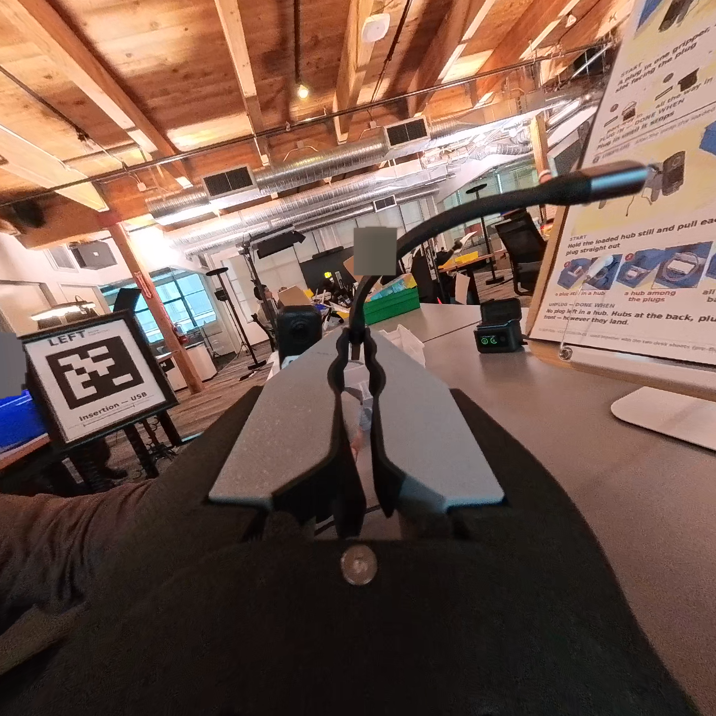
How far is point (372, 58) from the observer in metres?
3.77

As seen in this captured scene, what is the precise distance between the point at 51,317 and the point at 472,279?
4656 mm

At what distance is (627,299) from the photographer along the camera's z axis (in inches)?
9.75

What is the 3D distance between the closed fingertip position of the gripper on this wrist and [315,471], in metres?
0.09

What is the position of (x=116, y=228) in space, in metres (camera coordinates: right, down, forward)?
(-3.683, -1.980, 4.590)

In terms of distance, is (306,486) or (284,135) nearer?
(306,486)

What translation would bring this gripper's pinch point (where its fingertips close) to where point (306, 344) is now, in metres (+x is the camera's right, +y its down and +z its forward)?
(-0.053, 0.000, 0.159)

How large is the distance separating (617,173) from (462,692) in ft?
0.41

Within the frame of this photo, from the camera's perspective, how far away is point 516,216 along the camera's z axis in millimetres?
2296

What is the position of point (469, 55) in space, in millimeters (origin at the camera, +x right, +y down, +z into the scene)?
(1602, -4349, 4322)

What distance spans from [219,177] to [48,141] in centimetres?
171.9

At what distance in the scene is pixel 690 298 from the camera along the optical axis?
0.689 feet

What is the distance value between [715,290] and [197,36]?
13.726 ft

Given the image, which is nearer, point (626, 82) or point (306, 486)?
point (306, 486)

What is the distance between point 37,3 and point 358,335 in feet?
12.11

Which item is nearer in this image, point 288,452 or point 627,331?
point 288,452

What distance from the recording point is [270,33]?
9.674 feet

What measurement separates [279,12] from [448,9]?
1.99m

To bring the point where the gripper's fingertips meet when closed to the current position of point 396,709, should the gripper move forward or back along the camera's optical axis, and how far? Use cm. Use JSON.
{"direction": "back", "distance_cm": 11.6}

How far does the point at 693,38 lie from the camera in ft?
0.78

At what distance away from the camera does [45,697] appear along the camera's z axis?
0.04 m

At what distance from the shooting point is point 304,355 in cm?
11.1

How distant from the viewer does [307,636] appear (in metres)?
0.04

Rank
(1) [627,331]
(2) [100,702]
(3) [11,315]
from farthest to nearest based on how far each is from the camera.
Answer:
1. (3) [11,315]
2. (1) [627,331]
3. (2) [100,702]

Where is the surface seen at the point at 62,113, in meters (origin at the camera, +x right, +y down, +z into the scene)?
(-2.985, -2.462, 3.030)

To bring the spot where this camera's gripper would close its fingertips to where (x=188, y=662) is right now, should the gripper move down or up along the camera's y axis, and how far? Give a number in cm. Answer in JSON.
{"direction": "down", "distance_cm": 5.4}

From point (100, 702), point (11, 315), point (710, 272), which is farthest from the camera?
point (11, 315)
